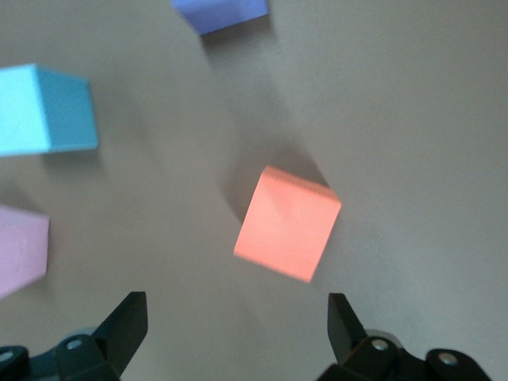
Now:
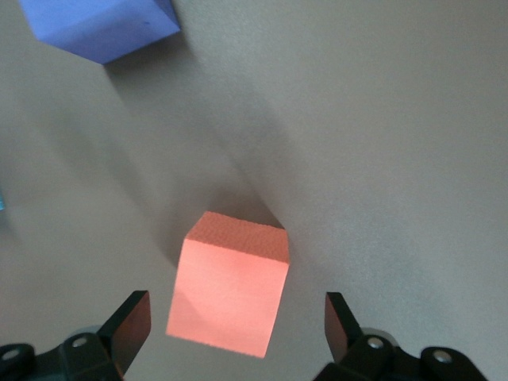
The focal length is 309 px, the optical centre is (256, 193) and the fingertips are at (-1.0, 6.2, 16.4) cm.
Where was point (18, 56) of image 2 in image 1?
[134, 21]
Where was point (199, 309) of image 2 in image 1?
[263, 235]
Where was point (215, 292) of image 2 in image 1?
[278, 221]
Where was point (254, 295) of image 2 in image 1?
[310, 227]
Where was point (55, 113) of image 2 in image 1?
[155, 70]
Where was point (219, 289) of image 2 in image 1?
[282, 219]
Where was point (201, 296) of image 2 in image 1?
[266, 223]
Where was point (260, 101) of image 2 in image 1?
[324, 79]
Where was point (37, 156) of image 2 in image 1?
[134, 105]
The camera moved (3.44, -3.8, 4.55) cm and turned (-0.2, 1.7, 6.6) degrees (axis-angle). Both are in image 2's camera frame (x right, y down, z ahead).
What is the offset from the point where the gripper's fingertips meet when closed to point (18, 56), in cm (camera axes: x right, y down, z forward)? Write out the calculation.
In image 1: (134, 21)
Lens distortion: small
With the camera's turn undone = (134, 21) rotated by (0.2, -1.7, -6.6) degrees = (104, 33)
Parallax in x = 104 − 18 = 86 px
Pixels from centre = 104 − 256 = -152 px
Depth = (focal length × move right − pixels from centre × move ahead) / parallax = (309 × 3.44 − (-152) × 4.55) / 86 = (1062.96 − (-691.6)) / 86 = 1754.56 / 86 = 20.4 cm
Right of the camera ≈ -15.9 cm
Down from the camera ≈ -9.1 cm
Offset = (right, down, depth) − fingertips = (-15.9, -9.1, 20.4) − (-1.0, 6.2, 16.4) = (-14.9, -15.3, 4.0) cm
Between the fingers? no
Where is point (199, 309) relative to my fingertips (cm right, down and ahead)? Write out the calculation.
In image 1: (263, 235)
Lens distortion: small
With the camera's turn undone = (263, 235) rotated by (0.2, -1.7, -6.6) degrees = (259, 233)
Parallax in y = 233 − 309 = -76 px
Pixels from centre = 233 − 193 = 40 px
Depth = (focal length × move down − pixels from centre × move ahead) / parallax = (309 × (-3.8) − 40 × 4.55) / (-76) = (-1174.2 − 182) / (-76) = -1356.2 / (-76) = 17.8 cm
Right of the camera = (x − centre x) × depth / focal length = (199 − 256) × 17.8 / 309 = -3.3 cm
Down from the camera = (y − centre y) × depth / focal length = (309 − 193) × 17.8 / 309 = 6.7 cm
Offset = (right, down, depth) − fingertips = (-3.3, 6.7, 17.8) − (-1.0, 6.2, 16.4) = (-2.3, 0.5, 1.4) cm
Between the fingers? maybe
